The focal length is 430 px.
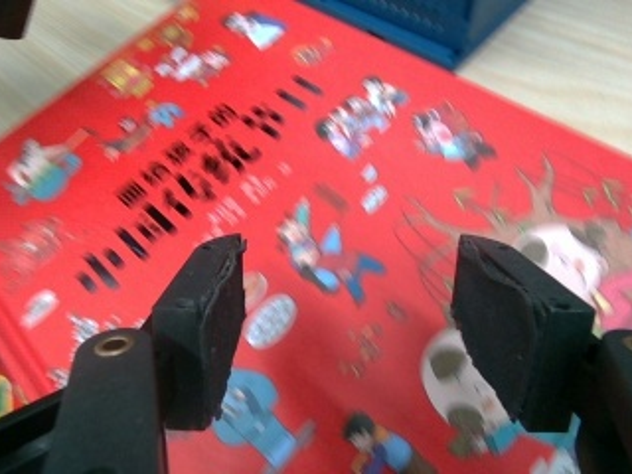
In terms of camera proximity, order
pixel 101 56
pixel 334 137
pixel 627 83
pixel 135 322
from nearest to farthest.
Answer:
pixel 135 322
pixel 334 137
pixel 627 83
pixel 101 56

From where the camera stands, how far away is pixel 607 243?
12.1 centimetres

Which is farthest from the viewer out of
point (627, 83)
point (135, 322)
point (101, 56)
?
point (101, 56)

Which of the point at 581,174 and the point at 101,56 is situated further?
the point at 101,56

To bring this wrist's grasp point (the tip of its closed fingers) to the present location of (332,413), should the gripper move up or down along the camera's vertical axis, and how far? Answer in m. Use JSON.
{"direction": "down", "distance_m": 0.039}

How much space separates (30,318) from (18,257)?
0.025 metres

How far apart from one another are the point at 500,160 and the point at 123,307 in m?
0.128

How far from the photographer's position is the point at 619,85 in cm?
18.3

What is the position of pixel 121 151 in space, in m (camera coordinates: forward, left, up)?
(0.163, 0.075, 0.033)

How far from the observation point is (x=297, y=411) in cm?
11.2

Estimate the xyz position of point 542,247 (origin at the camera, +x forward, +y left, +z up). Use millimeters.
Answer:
(123, -65, -3)

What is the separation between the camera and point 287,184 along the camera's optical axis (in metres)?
0.145

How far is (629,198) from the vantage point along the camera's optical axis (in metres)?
0.126

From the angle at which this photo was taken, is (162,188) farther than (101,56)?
No

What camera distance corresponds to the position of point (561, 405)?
0.070m

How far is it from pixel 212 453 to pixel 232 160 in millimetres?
94

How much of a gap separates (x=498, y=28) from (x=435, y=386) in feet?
0.587

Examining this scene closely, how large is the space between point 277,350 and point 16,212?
0.114 m

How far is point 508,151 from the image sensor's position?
13.9cm

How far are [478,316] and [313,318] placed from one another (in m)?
0.051

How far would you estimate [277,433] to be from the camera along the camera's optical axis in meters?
0.111

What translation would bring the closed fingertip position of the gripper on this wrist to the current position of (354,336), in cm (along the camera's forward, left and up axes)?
(0.7, -0.3, -2.1)

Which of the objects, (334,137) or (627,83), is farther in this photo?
(627,83)

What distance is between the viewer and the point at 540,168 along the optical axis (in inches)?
5.29

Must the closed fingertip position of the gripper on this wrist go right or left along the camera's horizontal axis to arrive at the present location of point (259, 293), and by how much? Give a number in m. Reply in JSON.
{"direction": "left", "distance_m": 0.024}

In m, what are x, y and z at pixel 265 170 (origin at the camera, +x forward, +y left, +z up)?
(0.149, 0.018, 0.023)

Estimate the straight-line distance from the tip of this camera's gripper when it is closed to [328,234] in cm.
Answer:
2.4
